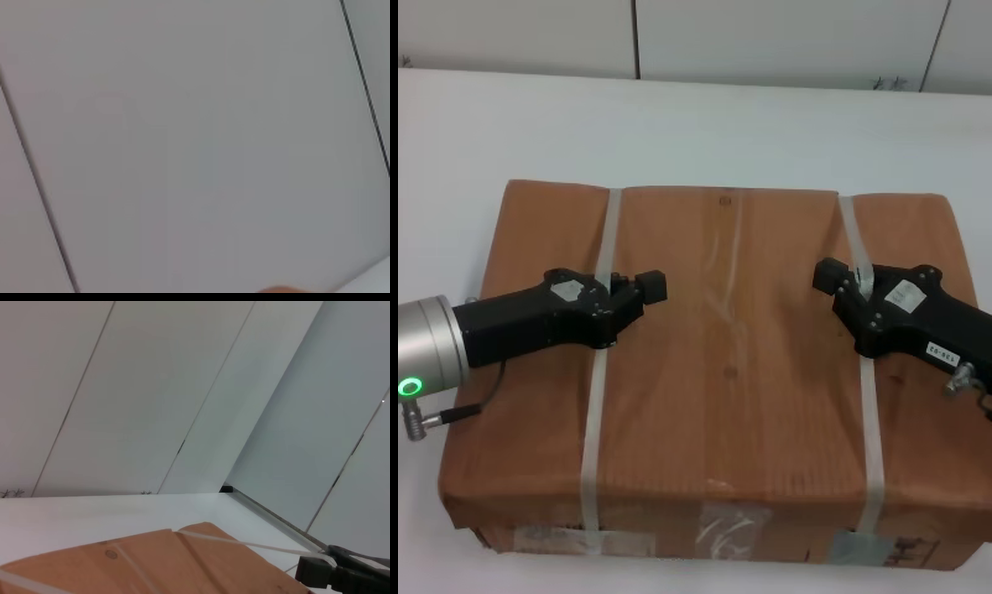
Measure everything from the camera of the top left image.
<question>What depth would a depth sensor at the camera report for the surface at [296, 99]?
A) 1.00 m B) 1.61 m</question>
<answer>A)</answer>
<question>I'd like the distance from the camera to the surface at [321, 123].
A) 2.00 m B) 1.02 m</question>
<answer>B)</answer>
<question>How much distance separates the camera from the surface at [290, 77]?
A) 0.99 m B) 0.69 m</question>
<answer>A)</answer>
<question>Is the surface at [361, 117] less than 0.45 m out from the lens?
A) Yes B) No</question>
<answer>B)</answer>
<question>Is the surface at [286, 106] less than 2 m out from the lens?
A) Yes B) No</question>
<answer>A)</answer>
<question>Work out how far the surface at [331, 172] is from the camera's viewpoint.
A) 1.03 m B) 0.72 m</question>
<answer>A)</answer>
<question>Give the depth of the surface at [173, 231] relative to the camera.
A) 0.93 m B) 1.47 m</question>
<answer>A)</answer>
